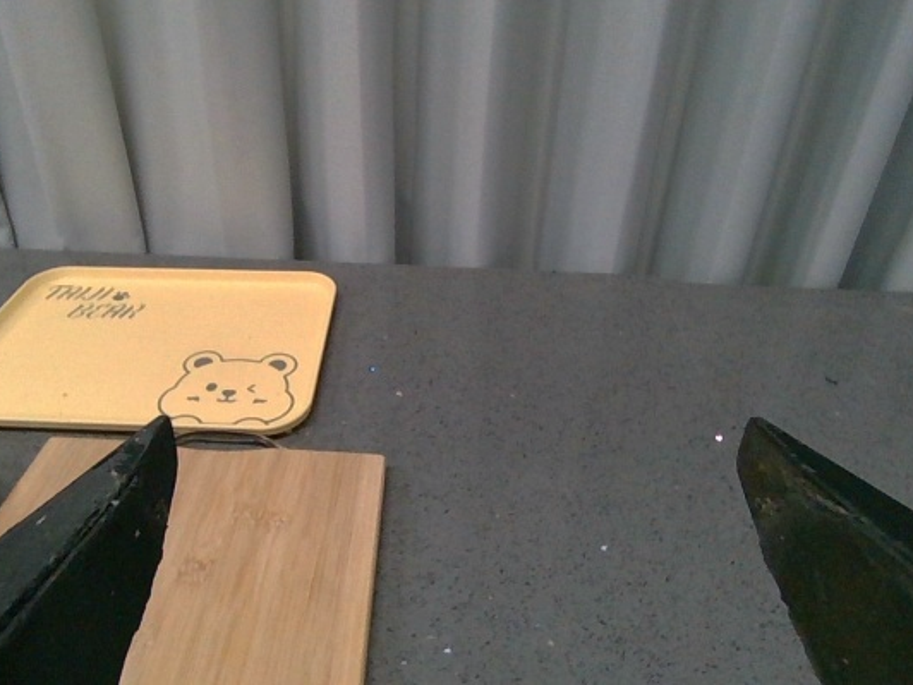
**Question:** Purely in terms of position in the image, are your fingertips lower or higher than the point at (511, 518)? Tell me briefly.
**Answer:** In the image, the fingertips appear higher than the point at (511, 518).

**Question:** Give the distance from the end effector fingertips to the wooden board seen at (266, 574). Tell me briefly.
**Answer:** 327 mm, roughly.

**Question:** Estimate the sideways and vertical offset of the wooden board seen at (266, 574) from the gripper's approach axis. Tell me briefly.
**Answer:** Go 76 mm left and 266 mm down.

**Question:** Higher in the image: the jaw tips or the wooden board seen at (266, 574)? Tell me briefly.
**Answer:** The jaw tips are higher in the image.

